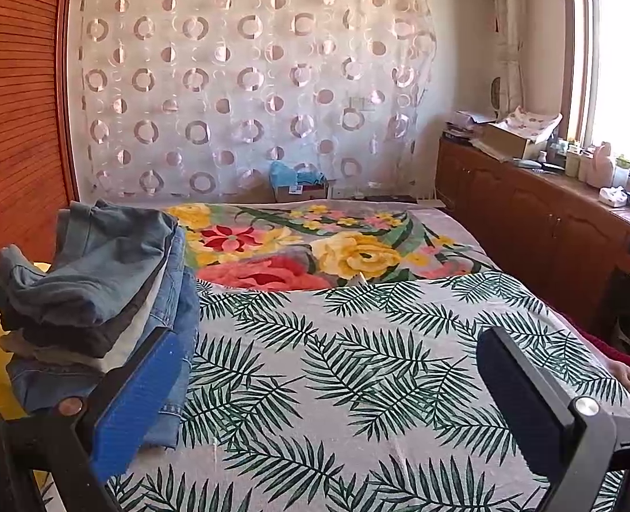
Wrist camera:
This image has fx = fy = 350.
Of the spot at (167,143) and the spot at (230,307), the camera is farther from the spot at (167,143).
The z-distance from the camera to the spot at (117,119) is 1.77 m.
The scene depth at the spot at (611,330) is 1.13 m.
